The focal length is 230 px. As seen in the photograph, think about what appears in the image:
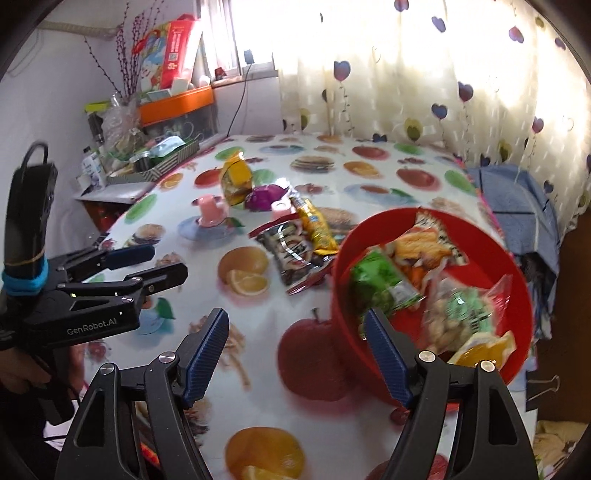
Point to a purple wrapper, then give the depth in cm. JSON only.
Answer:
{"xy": [263, 197], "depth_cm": 33.7}

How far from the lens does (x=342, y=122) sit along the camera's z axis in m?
0.597

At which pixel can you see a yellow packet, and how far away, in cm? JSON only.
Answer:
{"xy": [313, 225], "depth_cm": 27.9}

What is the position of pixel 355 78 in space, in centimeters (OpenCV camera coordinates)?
(16.3, -46.5, 46.9)

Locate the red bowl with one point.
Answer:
[517, 291]

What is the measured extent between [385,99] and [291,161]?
1.151 ft

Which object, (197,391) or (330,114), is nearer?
(197,391)

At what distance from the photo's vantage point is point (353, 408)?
0.150 meters

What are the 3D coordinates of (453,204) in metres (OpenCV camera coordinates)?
(0.283, -0.083, 0.328)

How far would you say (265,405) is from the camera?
0.158m

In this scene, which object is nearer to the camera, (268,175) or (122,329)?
(122,329)

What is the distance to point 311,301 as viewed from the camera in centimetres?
23.2

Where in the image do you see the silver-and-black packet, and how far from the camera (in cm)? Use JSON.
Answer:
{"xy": [291, 251], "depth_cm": 25.8}

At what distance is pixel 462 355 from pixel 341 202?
28.9cm

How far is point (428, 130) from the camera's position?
0.508 meters

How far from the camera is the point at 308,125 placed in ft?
2.022

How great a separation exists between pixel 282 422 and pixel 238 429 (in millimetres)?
38

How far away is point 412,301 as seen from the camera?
0.176 metres

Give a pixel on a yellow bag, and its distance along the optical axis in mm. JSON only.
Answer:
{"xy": [236, 181], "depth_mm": 314}

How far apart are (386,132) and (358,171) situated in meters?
0.274

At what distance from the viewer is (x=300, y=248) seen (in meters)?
0.258

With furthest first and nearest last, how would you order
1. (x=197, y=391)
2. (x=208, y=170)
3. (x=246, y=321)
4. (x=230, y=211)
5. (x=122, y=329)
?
(x=208, y=170), (x=230, y=211), (x=246, y=321), (x=122, y=329), (x=197, y=391)
